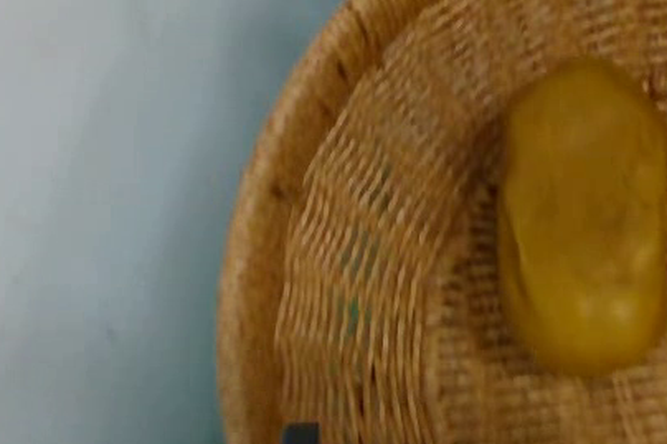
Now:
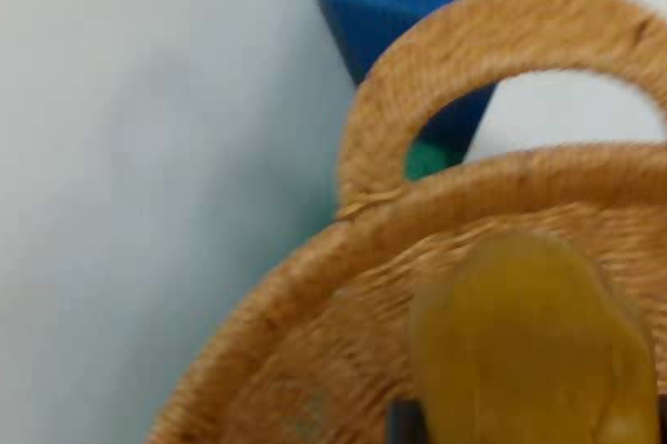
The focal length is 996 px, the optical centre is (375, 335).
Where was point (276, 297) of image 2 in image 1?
[344, 34]
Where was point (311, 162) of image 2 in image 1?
[315, 24]
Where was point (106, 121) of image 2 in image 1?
out of view
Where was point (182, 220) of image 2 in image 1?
[202, 78]
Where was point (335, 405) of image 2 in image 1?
[408, 171]
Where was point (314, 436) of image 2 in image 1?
[391, 205]
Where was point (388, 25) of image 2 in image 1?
out of view
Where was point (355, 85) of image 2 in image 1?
out of view
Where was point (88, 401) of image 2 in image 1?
[139, 268]
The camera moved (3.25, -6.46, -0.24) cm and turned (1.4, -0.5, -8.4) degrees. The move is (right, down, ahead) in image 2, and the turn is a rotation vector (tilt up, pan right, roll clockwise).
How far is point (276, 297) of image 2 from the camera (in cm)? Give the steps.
Same point in image 1: (344, 34)
Lens distortion: small
With the camera's turn undone = (344, 34) rotated by (-1.4, 0.5, 8.4) degrees = (395, 60)
Shift in y = 60 - 297 = -237 px
Pixels from centre = 60 - 335 = -275 px
Depth = (focal length * move down - pixels from centre * move ahead) / shift = (996 * (-6.46) - (-275) * (-0.24)) / (-237) = (-6434.16 - 66) / (-237) = -6500.16 / (-237) = 27.4 cm
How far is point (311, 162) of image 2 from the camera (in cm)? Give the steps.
Same point in image 1: (315, 24)
Lens distortion: small
With the camera's turn undone = (315, 24) rotated by (-1.4, 0.5, 8.4) degrees = (368, 46)
Shift in y = 46 - 162 = -116 px
Pixels from centre = 46 - 335 = -289 px
Depth = (focal length * move down - pixels from centre * move ahead) / shift = (996 * (-6.46) - (-289) * (-0.24)) / (-116) = (-6434.16 - 69.36) / (-116) = -6503.52 / (-116) = 56.1 cm
